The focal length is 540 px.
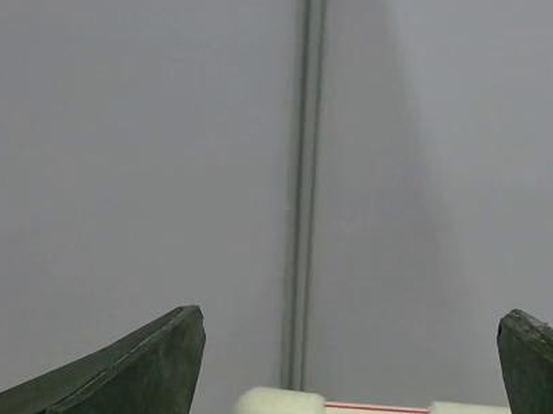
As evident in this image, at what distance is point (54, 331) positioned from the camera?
1.356 feet

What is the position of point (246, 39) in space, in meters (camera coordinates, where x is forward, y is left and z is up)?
(0.581, 0.029, 0.173)

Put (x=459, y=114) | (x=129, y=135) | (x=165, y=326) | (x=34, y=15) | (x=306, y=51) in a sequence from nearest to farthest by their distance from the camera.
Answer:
(x=165, y=326) → (x=34, y=15) → (x=129, y=135) → (x=459, y=114) → (x=306, y=51)

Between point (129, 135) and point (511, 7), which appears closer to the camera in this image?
point (129, 135)

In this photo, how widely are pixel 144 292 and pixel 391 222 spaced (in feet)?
1.146

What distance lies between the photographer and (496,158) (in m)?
0.630

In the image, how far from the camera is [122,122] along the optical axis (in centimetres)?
44.1

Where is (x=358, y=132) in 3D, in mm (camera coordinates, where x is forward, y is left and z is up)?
(700, -108, 97)

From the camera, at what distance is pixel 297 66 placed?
69.7 centimetres

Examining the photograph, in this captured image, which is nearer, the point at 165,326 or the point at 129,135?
the point at 165,326

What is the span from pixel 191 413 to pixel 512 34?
565 millimetres

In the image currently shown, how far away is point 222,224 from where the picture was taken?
0.606 meters

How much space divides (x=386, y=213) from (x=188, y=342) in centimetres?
59.8

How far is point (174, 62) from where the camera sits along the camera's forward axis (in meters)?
0.484

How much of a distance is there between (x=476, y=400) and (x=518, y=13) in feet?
1.681

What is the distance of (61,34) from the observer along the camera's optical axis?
14.75 inches

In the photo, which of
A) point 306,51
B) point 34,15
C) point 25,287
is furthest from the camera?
point 306,51

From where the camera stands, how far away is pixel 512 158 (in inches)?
24.47

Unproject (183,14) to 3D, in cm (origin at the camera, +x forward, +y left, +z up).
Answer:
(48.2, 7.7, 16.3)

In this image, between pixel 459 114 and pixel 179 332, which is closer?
pixel 179 332

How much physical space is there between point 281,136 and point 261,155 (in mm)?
57

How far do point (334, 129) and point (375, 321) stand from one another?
0.279 metres

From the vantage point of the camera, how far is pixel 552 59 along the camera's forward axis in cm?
57.7
